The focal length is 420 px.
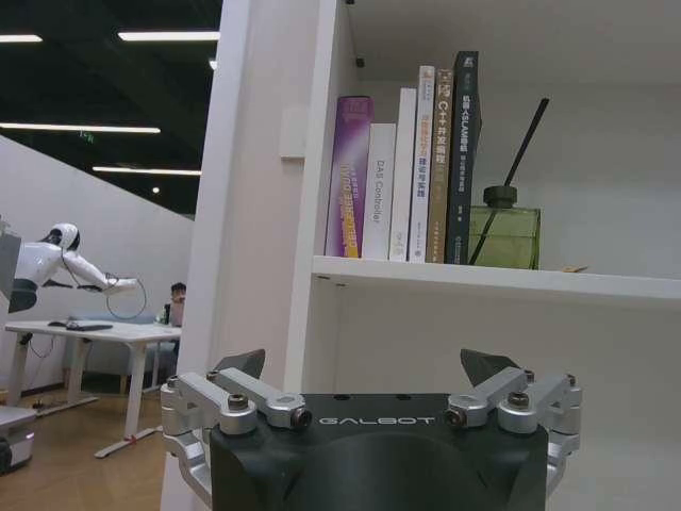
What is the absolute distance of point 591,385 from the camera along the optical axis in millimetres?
591

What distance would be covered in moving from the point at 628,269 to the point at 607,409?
0.661ft

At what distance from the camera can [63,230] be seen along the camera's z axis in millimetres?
2539

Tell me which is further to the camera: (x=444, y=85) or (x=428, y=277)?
(x=444, y=85)

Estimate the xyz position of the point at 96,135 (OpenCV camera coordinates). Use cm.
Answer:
(-365.3, -187.7, 626.1)

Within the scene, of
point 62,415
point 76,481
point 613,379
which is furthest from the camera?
point 62,415

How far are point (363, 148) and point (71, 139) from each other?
7233 mm

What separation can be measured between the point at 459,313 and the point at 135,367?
2675 millimetres

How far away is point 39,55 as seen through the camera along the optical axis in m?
4.839

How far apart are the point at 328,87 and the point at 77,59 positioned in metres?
5.756

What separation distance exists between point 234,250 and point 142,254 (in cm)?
458.8

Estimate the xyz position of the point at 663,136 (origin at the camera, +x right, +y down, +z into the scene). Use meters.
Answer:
(0.481, -0.183, 0.612)

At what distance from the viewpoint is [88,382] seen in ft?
12.894

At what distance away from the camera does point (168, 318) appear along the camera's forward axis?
159.07 inches

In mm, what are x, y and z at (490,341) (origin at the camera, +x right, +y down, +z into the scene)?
(222, 119, 613)

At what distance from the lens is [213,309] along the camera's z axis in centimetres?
67.4

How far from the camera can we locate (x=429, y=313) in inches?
24.70

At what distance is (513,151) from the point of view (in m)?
0.639

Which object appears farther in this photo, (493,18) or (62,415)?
(62,415)

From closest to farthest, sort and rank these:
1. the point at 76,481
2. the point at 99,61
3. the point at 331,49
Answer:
the point at 331,49
the point at 76,481
the point at 99,61

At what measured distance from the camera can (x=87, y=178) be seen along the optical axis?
4069mm

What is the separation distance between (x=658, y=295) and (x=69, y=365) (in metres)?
4.422

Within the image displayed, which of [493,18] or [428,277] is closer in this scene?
[428,277]
